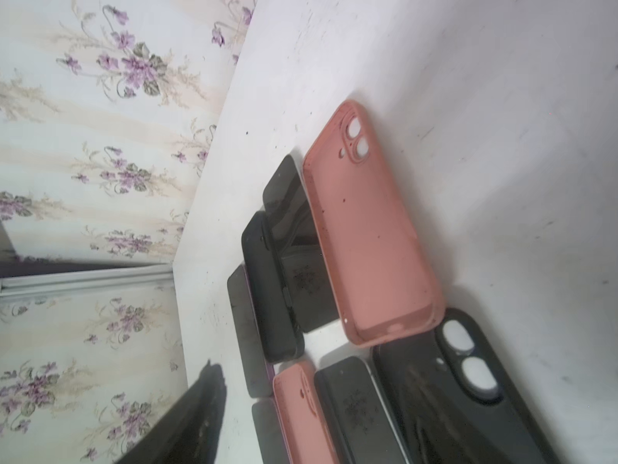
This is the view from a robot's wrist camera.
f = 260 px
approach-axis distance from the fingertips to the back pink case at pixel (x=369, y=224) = 4.0 in.
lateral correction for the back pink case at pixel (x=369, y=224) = Right.
